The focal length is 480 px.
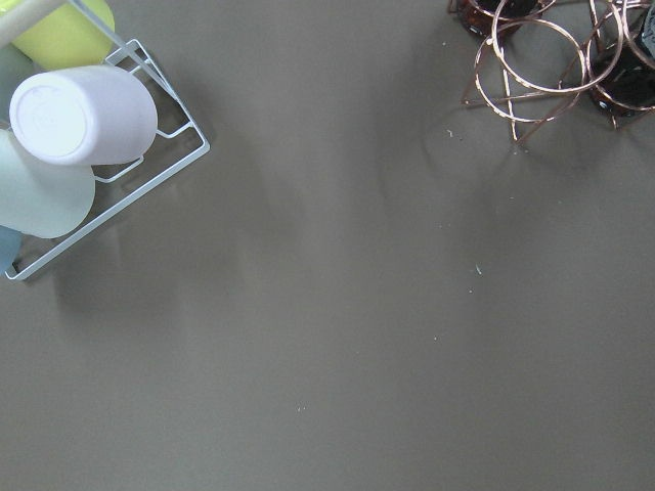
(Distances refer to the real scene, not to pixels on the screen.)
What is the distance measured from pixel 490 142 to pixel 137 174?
330 mm

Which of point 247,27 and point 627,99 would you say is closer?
point 627,99

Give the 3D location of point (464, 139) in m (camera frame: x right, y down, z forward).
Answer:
(0.123, -0.099, 0.432)

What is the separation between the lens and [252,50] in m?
0.456

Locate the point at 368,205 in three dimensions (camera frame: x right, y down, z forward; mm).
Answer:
(37, -39, 433)

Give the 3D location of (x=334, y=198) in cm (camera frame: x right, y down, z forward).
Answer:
(0.6, -4.5, 43.6)

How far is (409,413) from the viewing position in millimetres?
414

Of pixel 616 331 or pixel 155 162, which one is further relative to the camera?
pixel 155 162

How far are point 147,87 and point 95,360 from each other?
0.265 meters

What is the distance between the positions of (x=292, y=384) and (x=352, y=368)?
2.19 inches

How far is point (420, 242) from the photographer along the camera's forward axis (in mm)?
426

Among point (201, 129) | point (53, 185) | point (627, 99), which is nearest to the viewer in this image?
point (53, 185)

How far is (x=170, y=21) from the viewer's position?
0.466 m

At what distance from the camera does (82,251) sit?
0.452 m

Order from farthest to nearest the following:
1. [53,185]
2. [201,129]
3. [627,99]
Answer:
[201,129] → [627,99] → [53,185]

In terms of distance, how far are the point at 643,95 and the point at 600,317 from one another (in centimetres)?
18.6

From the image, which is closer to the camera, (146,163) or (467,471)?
(467,471)

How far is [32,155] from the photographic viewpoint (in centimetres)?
32.3

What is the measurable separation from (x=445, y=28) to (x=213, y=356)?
37.1cm

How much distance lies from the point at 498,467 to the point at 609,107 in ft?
1.070

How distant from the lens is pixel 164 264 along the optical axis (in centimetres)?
44.4

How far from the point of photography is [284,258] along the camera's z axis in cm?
43.5

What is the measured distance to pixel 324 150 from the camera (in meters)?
0.441
